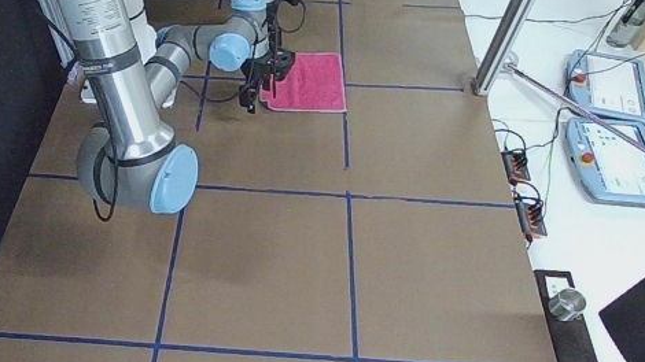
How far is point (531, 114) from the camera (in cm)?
153.5
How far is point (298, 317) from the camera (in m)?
1.06
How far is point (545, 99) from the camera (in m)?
1.57
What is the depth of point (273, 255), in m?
1.14
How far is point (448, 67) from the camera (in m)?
1.51
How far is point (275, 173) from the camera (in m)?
1.27
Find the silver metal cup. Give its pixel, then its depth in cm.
(567, 303), 108.3 cm
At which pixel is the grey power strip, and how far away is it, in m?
(625, 29), 1.670 m
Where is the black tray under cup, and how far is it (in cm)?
(575, 350), 105.5 cm
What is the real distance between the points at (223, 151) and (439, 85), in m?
0.67
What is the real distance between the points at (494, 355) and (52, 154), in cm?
112.6
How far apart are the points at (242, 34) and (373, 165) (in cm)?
47.7
